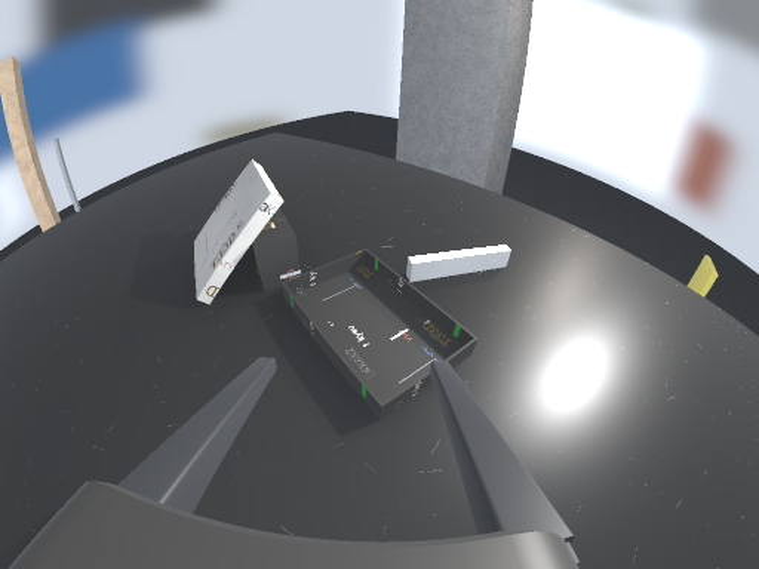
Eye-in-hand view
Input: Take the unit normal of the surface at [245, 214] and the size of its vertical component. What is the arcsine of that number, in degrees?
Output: 47
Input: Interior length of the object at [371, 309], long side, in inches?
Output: 5.1
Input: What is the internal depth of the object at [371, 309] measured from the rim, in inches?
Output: 0.6
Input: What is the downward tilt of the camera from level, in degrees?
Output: 40
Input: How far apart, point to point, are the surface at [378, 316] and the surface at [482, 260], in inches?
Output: 4.7
